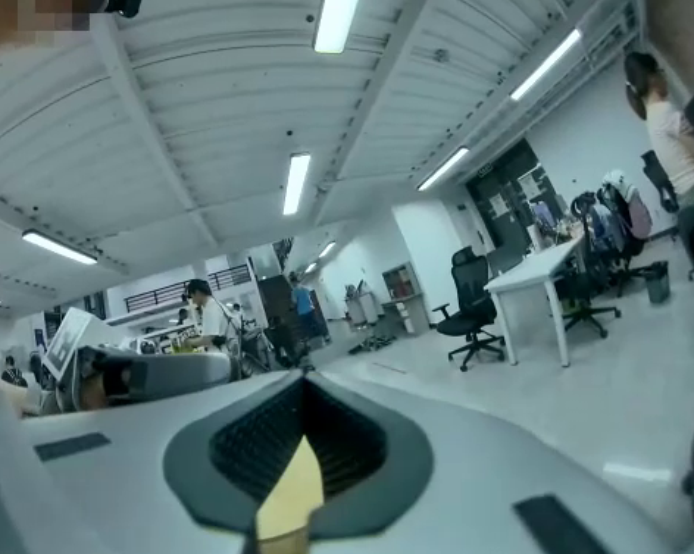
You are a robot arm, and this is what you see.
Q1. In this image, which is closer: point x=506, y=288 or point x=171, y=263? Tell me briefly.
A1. It's point x=506, y=288.

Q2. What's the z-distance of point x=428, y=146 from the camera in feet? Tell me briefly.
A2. Approximately 10.8 ft.

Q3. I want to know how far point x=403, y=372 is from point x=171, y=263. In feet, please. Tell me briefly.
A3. Estimated: 13.8 ft.

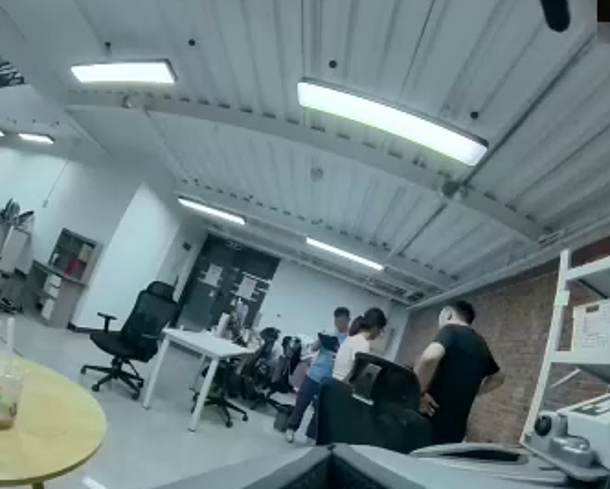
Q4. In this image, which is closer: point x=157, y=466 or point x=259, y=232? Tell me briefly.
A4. It's point x=157, y=466.

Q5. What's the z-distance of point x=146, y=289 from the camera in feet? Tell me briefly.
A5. Approximately 9.1 ft.

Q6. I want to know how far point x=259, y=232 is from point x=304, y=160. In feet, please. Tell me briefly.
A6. Estimated: 6.7 ft.

